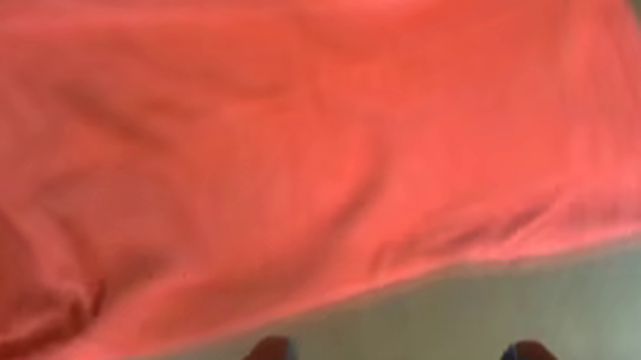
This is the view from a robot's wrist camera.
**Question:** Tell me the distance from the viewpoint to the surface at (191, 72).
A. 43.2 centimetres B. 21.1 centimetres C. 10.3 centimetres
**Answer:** A.

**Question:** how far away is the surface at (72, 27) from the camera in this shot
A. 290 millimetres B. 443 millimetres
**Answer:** B.

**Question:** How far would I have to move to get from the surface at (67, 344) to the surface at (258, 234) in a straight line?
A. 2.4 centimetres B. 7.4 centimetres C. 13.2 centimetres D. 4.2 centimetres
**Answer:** C.

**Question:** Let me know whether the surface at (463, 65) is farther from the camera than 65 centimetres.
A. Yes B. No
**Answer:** B.

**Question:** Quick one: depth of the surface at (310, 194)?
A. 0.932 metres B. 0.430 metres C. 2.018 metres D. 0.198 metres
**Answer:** B.

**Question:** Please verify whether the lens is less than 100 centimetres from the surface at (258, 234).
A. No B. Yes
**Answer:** B.

